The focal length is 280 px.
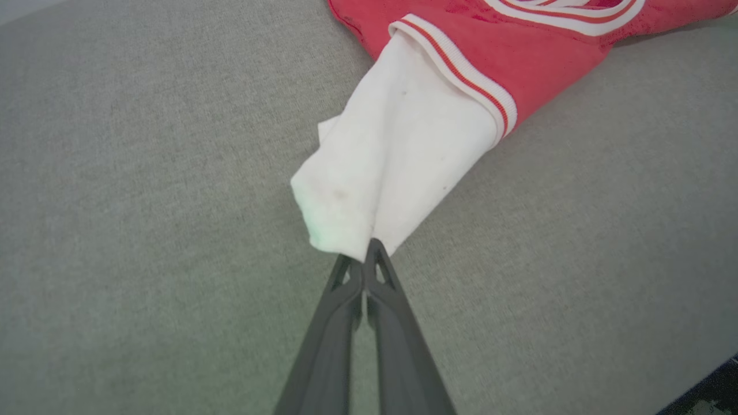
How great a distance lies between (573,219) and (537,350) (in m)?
0.084

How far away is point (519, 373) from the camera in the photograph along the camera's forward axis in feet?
0.501

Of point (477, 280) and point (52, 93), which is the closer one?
point (477, 280)

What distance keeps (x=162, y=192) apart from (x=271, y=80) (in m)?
0.111

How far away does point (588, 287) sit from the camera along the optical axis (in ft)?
0.545

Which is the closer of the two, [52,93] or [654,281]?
[654,281]

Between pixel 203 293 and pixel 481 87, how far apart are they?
203mm

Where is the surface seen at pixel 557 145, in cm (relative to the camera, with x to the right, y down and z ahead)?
(13.4, -3.8, 19.7)

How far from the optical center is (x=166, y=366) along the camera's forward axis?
153mm

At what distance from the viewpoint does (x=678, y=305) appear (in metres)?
0.163

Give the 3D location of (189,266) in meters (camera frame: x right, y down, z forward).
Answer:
(-0.109, 0.041, 0.172)

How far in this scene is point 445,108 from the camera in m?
0.160

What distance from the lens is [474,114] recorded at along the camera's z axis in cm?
16.0

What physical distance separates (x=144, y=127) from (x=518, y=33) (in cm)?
26.4

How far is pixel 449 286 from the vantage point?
16.6cm

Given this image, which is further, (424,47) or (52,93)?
(52,93)

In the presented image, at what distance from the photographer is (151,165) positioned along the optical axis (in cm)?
19.0
